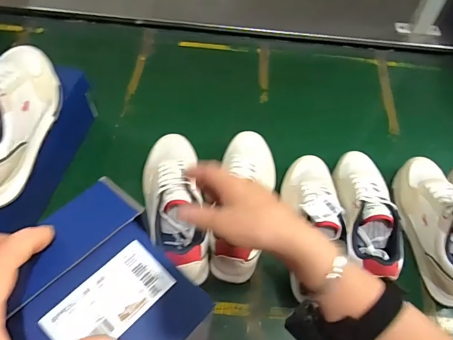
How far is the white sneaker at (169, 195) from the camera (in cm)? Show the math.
Edges: (173, 133), (194, 284)
True span across the line of sight: about 25.6 cm
Span in pixels = sqrt((194 - 173)^2 + (284 - 133)^2) = 152 px
Focal length: about 360 px
Distance = focal length * true span / span in pixels = 360 * 25.6 / 152 = 60.6 cm
